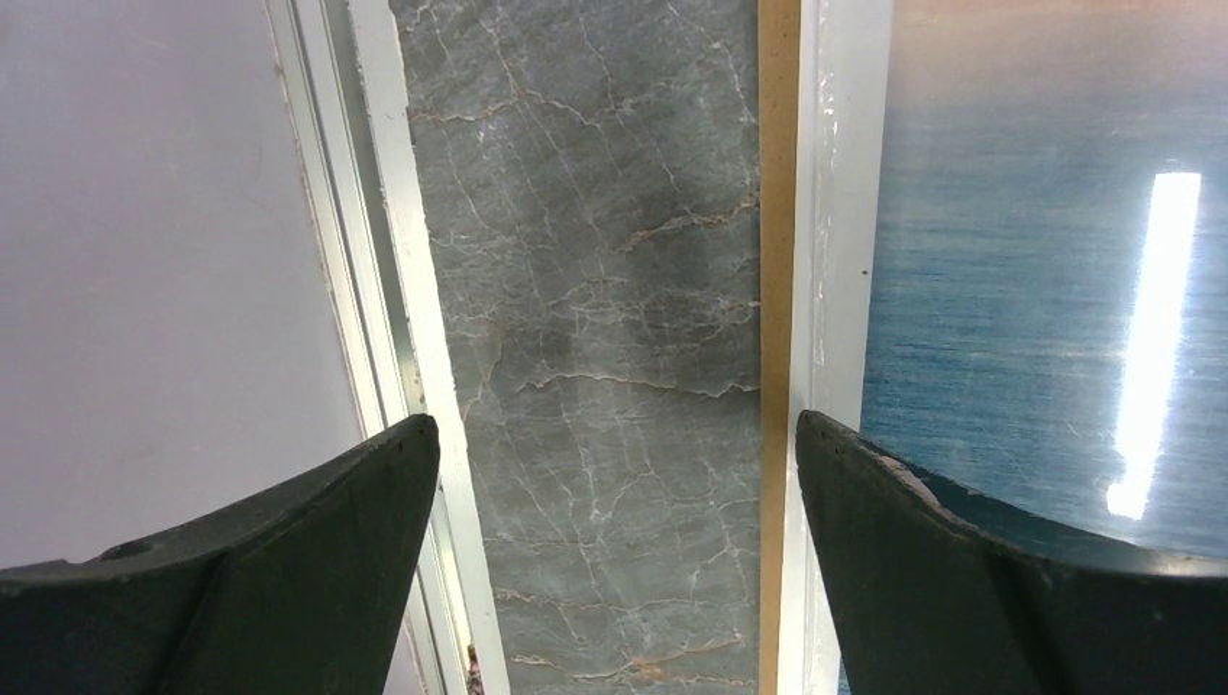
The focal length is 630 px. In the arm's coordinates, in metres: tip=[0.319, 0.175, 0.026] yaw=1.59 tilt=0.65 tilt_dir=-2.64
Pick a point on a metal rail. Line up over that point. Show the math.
Metal rail: at (380, 290)
Going straight down, the gripper lands at: (639, 399)
Gap right in the picture ≈ -0.094 m
Gap up in the picture ≈ 0.020 m
Picture right, in the arm's axes = (cos(yaw), sin(yaw)) = (cos(1.59), sin(1.59)) = (-0.019, 1.000)
Picture up, in the arm's axes = (-sin(yaw), cos(yaw)) = (-1.000, -0.019)
Move = gap right × picture right + gap up × picture up = -0.094 × (-0.019, 1.000) + 0.020 × (-1.000, -0.019) = (-0.018, -0.094) m
Target = tip + move = (0.319, 0.175) + (-0.018, -0.094) = (0.301, 0.081) m
Length of the move = √((-0.018)² + (-0.094)²) = 0.096 m
Lined up before moving (within 0.02 m)? 0.096 ≥ 0.02, so no
